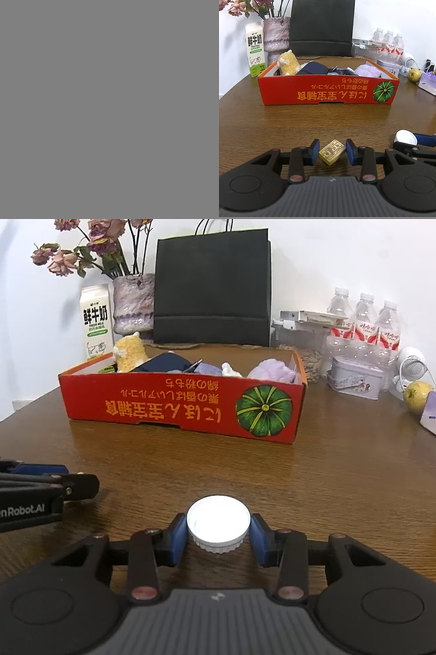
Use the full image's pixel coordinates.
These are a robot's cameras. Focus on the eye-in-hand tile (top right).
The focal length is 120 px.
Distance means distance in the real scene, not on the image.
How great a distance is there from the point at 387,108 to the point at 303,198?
0.287m

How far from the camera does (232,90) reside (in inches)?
13.58

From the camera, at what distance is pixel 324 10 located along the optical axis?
374 millimetres

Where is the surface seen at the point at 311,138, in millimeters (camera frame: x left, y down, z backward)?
(25, 48, -195)

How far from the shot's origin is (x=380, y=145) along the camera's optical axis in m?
0.186

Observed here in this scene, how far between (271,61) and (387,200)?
1.852ft

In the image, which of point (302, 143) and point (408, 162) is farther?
point (302, 143)

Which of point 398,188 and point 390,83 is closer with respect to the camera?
point 398,188

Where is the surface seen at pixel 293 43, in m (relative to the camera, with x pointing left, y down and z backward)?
(0.140, -0.262, -0.438)

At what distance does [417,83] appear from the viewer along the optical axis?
19.09 inches

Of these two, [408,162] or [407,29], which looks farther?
[407,29]

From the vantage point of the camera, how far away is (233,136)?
0.595 feet

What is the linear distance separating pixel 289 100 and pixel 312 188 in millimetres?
235

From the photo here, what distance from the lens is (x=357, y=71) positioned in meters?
0.374

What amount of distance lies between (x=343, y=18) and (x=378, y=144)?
0.458 metres

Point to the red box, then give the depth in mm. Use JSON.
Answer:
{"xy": [328, 91], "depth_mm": 261}

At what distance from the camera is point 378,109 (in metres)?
0.276

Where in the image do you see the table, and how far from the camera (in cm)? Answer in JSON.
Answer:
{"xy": [266, 125], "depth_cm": 21.6}

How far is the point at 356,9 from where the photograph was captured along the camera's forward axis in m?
0.450
